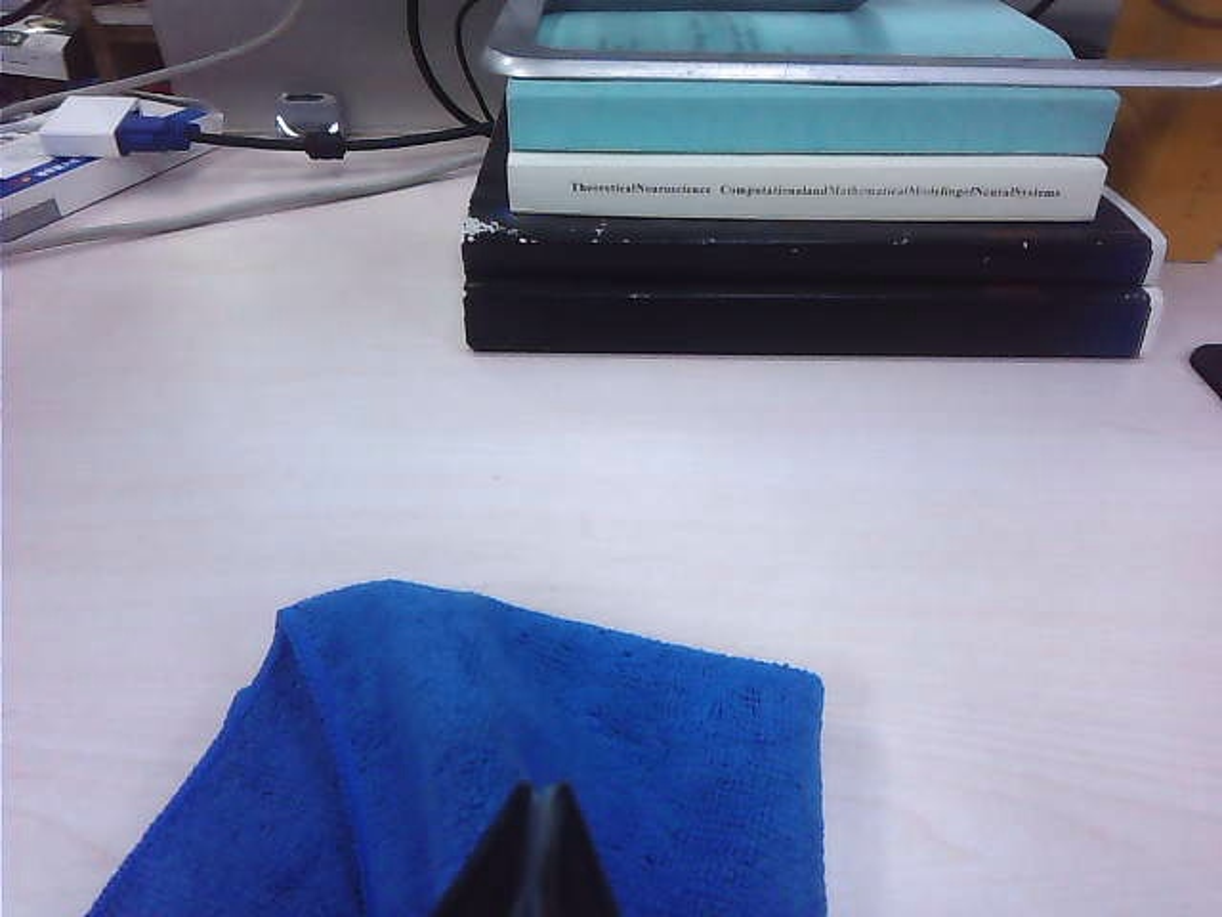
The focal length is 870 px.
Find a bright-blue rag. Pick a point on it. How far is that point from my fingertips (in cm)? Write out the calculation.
Where the fingertips would meet: at (540, 794), depth ~ 9.6 cm
Bright-blue rag: at (401, 705), depth ~ 19.9 cm
Ahead = object depth - fingertip depth = 19.9 - 9.6 = 10.3 cm
Right of the fingertips ~ -4.1 cm
Down from the fingertips ~ 2.0 cm
Straight-line distance = sqrt(ahead**2 + right**2 + down**2) = sqrt(10.3**2 + (-4.1)**2 + 2.0**2) = 11.3 cm
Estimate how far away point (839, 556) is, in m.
0.286
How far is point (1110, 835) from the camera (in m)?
0.212
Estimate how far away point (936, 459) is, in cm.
32.7
